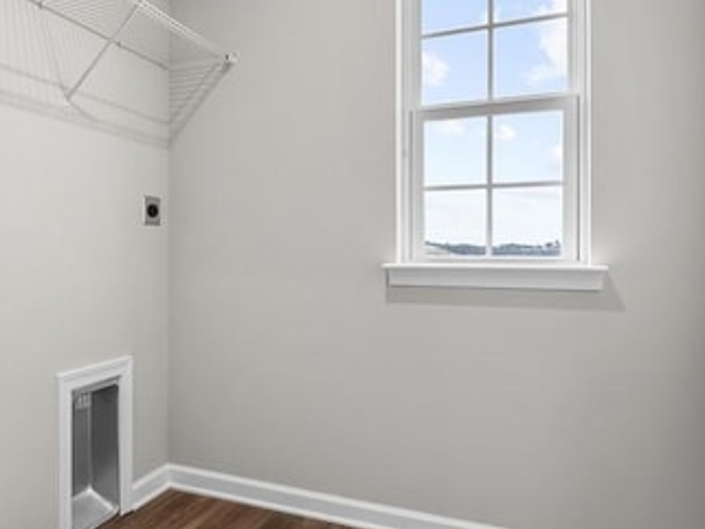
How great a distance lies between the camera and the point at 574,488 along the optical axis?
212 cm

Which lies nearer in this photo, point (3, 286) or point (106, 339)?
point (3, 286)

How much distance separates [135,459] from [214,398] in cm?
41

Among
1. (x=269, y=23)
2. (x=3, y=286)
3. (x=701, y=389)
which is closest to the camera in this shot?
(x=3, y=286)

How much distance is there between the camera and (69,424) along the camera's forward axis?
6.27 feet

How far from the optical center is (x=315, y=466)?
2.37 m

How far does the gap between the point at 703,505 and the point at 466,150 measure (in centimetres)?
134

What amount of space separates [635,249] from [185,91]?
1.79 metres

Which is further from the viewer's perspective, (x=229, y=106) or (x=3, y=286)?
(x=229, y=106)

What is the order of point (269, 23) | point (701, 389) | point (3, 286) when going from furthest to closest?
point (269, 23) > point (701, 389) > point (3, 286)

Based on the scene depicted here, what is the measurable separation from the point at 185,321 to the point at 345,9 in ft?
4.66

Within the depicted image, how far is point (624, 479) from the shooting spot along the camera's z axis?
208cm

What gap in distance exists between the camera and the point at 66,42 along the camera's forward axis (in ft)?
6.33

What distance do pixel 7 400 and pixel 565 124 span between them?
80.3 inches

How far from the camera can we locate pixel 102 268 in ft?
6.92

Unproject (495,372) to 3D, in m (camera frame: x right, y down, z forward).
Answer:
(0.46, 0.37, 2.18)

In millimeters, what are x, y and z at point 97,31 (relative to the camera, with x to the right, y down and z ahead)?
(-949, -860, 2080)

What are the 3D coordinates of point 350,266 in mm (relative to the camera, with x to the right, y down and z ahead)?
(-31, 11, 2322)

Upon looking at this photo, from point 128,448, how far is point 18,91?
4.57 ft

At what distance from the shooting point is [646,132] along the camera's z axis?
2.05 metres

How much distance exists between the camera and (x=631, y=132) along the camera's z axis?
207 centimetres

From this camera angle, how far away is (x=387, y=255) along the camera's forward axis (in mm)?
2293

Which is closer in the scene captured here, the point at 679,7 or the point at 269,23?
the point at 679,7
